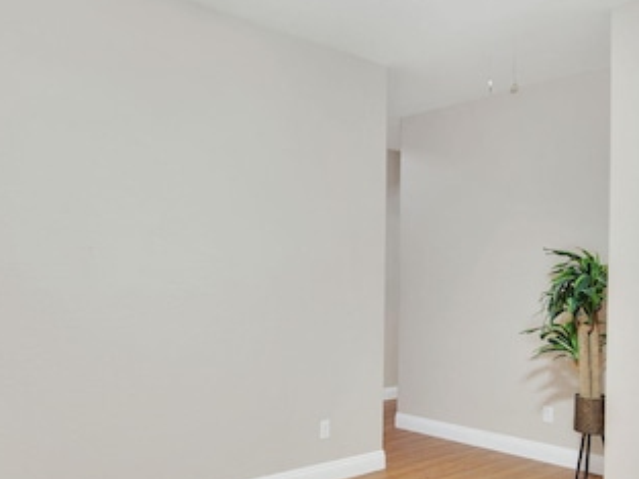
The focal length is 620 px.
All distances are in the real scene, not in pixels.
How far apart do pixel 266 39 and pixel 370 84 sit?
91 centimetres

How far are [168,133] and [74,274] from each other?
2.96 ft

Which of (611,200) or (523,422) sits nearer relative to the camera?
(611,200)

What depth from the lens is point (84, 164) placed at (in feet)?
9.65

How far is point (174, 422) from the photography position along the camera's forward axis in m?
3.21

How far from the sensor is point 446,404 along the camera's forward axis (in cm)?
517

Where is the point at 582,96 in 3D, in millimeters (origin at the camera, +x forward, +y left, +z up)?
(4669, -1845, 993)

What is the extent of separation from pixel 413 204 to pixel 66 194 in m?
3.44

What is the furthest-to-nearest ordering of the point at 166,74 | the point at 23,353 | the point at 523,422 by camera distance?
the point at 523,422
the point at 166,74
the point at 23,353

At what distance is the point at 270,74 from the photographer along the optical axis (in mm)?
3768

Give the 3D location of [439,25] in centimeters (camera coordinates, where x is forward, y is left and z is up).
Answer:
(378, -68, 123)

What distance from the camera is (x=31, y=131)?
9.13 ft

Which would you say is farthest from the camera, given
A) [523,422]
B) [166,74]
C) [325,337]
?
[523,422]

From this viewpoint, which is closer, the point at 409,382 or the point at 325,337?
the point at 325,337

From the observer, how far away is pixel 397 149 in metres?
6.76

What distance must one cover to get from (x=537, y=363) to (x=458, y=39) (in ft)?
7.81

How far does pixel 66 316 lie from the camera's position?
2834mm

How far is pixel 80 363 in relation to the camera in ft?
9.42

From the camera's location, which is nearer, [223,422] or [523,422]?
[223,422]

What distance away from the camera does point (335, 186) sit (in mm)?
4107

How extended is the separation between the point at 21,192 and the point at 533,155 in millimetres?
3690

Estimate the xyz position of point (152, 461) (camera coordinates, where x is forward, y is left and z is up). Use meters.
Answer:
(3.10, 0.89, -1.18)

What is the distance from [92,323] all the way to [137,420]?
57 cm
